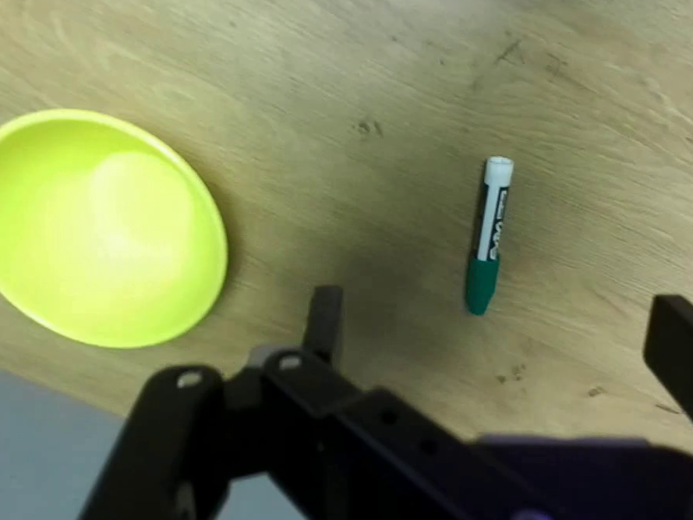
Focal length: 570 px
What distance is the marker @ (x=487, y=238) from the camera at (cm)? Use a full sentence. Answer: The distance between the lens and the marker @ (x=487, y=238) is 41.4 centimeters.
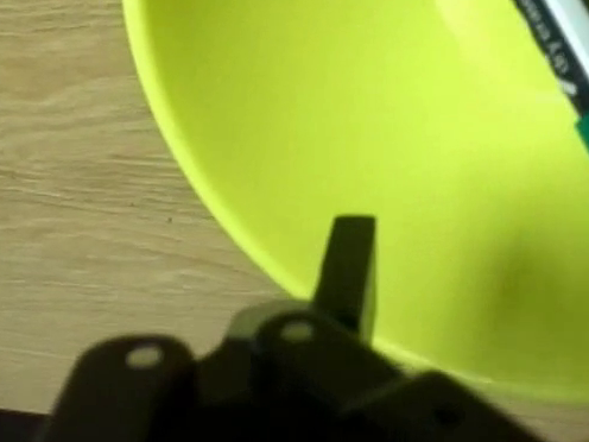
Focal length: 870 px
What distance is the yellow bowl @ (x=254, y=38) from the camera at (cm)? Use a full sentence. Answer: The distance between the lens and the yellow bowl @ (x=254, y=38) is 22.0 centimeters.
